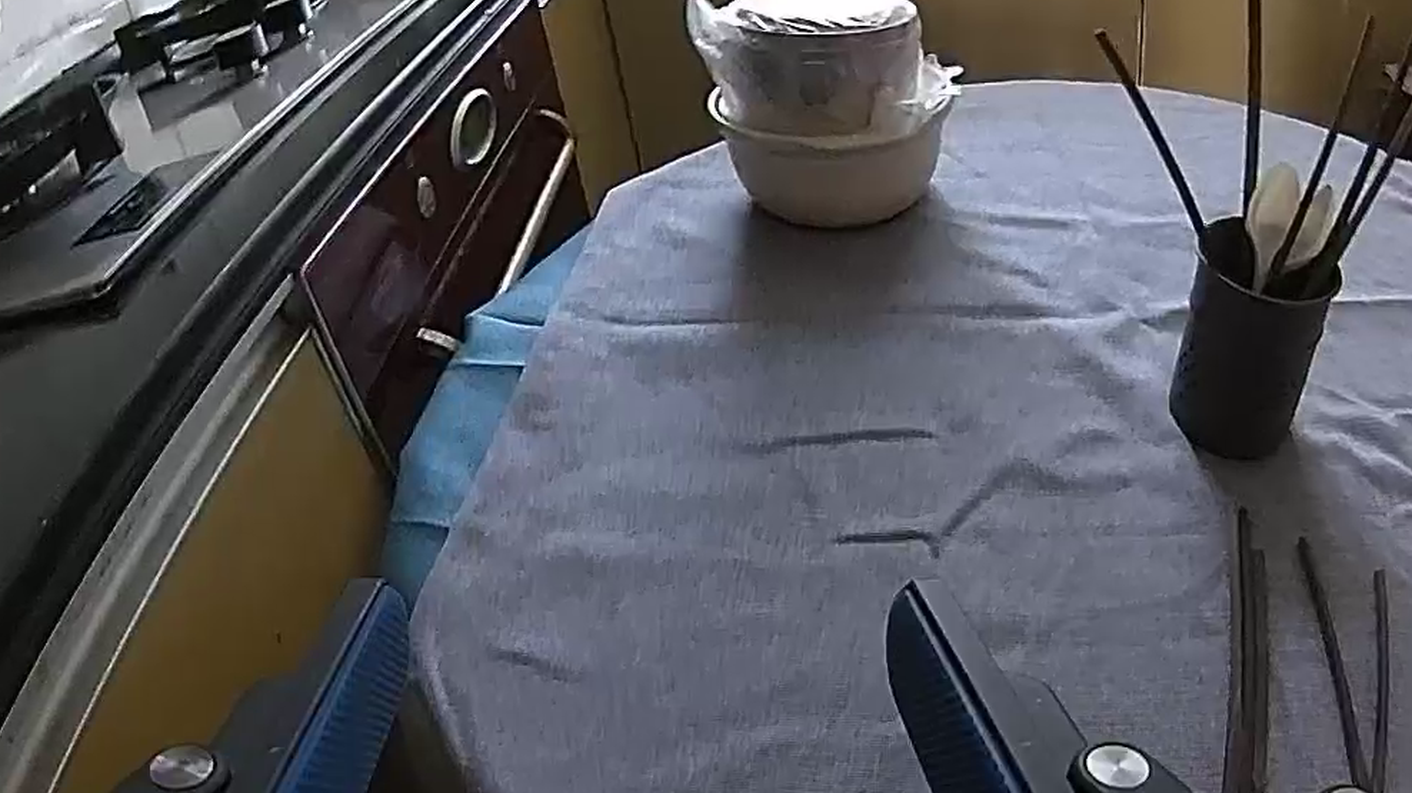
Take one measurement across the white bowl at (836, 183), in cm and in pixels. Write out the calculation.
Real span ≈ 14.8 cm
Edges: (731, 157), (935, 166)
Apparent span = √((935 - 731)² + (166 - 157)²) = 204 px
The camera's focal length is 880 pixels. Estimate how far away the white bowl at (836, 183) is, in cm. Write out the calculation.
Depth = focal length · real span / apparent span = 880 · 14.8 / 204 = 63.8 cm
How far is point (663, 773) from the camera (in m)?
0.324
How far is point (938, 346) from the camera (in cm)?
49.7
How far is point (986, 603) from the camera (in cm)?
35.5
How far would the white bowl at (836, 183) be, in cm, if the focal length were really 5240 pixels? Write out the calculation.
Depth = focal length · real span / apparent span = 5240 · 14.8 / 204 = 380.2 cm
